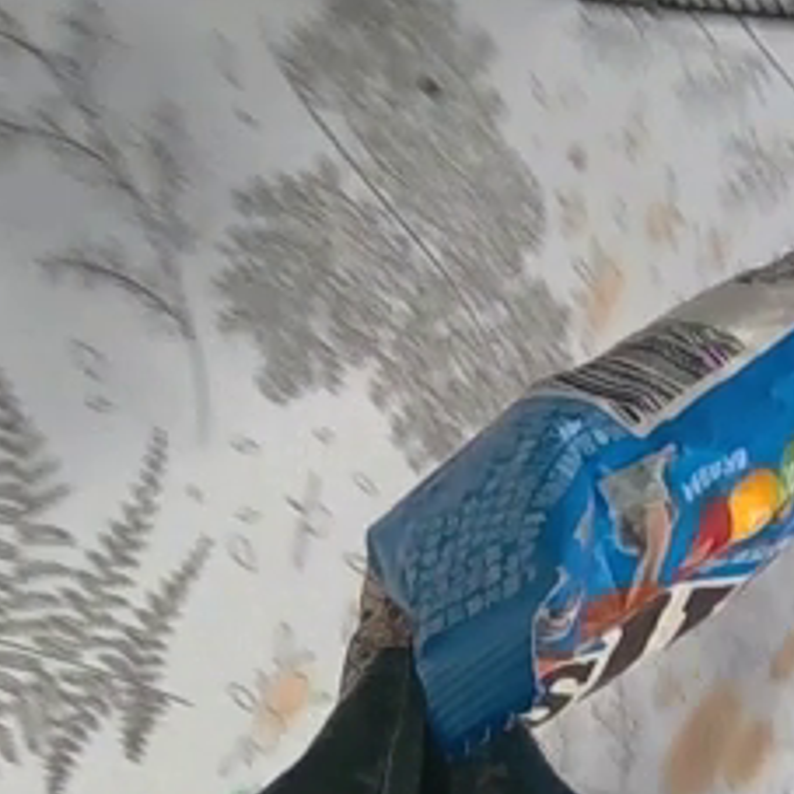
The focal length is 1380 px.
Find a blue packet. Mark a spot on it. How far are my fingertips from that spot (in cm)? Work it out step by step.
Where the fingertips would meet: at (435, 689), depth ~ 14.9 cm
Blue packet: at (589, 529), depth ~ 12.5 cm
Forward = object depth - fingertip depth = 12.5 - 14.9 = -2.4 cm
Right of the fingertips ~ 1.4 cm
Down from the fingertips ~ -1.7 cm
Distance = sqrt(forward**2 + right**2 + down**2) = sqrt((-2.4)**2 + 1.4**2 + (-1.7)**2) = 3.3 cm
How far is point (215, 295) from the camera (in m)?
0.26
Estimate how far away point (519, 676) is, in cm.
11.8
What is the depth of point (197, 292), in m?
0.26
